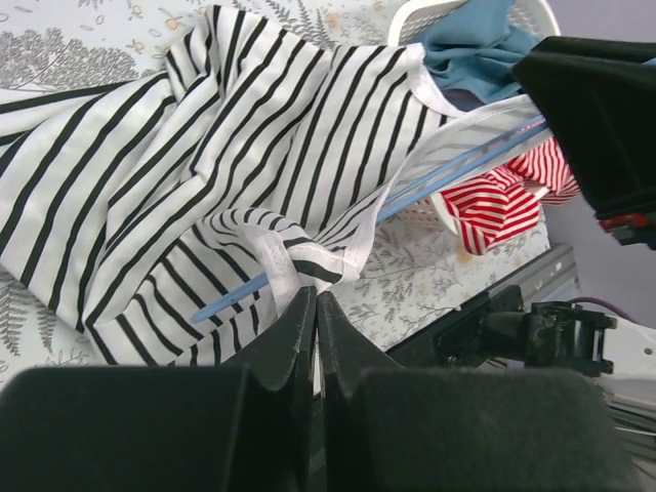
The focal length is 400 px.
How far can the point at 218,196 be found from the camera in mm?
311

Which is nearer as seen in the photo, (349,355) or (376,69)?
(349,355)

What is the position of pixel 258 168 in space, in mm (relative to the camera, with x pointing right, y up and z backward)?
(-50, 67, -331)

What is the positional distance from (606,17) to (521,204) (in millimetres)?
359

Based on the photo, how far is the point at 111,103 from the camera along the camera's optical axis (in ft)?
0.89

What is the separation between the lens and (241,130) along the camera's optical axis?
1.040ft

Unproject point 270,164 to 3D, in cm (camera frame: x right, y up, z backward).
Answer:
(-4.2, 7.1, -33.6)

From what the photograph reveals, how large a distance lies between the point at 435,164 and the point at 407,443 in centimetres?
19.4

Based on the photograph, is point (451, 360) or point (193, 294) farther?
point (451, 360)

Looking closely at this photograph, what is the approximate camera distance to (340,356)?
84 mm

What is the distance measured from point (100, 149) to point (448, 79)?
367 millimetres

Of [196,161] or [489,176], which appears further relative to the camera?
[489,176]

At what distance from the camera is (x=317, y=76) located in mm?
350

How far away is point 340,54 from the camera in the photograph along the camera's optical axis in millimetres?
310

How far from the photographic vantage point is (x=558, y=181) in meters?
0.49

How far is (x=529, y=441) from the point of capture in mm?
30

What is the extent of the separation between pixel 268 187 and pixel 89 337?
171 millimetres
